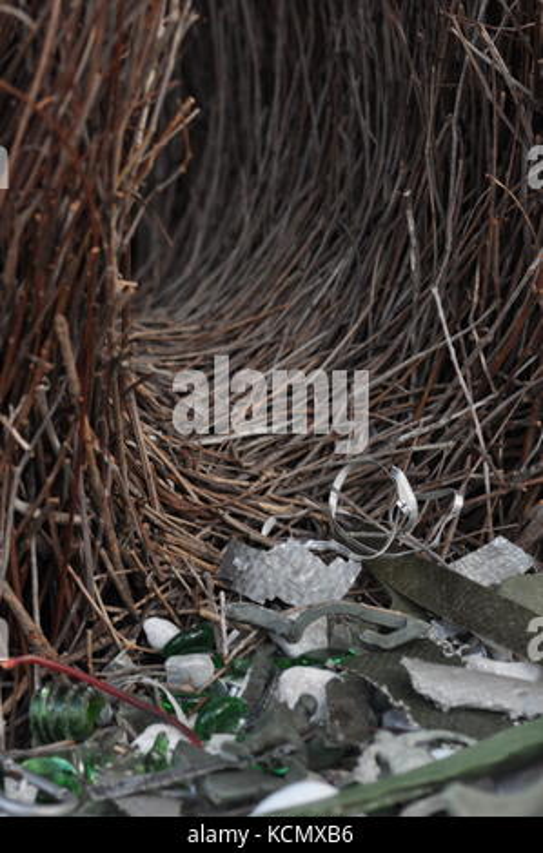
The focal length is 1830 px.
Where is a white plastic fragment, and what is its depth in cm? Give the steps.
Location: (405, 752)
Endpoints: (355, 768), (469, 737)
Apparent size = √((469 - 355)² + (768 - 737)²) = 118 px
Actual size ≈ 4.6 cm
Distance from the camera = focal length × actual size / apparent size = 1830 × 4.6 / 118 = 71.3 cm
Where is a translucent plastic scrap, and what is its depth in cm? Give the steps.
Location: (286, 574)
Endpoints: (222, 567), (355, 579)
Apparent size = √((355 - 222)² + (579 - 567)²) = 134 px
Actual size ≈ 6.1 cm
Distance from the camera = focal length × actual size / apparent size = 1830 × 6.1 / 134 = 83.3 cm
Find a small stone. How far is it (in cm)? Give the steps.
Location: (304, 686)
Endpoints: (278, 685), (336, 677)
Apparent size = √((336 - 278)² + (685 - 677)²) = 59 px
Actual size ≈ 2.4 cm
Distance from the camera = focal length × actual size / apparent size = 1830 × 2.4 / 59 = 74.4 cm
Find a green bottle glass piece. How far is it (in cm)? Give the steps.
Location: (64, 714)
Endpoints: (31, 721), (104, 703)
Apparent size = √((104 - 31)² + (721 - 703)²) = 75 px
Actual size ≈ 3.0 cm
Distance from the camera = focal length × actual size / apparent size = 1830 × 3.0 / 75 = 73.2 cm
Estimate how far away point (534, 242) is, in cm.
88.5
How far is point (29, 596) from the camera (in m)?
0.780
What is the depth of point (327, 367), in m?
0.997
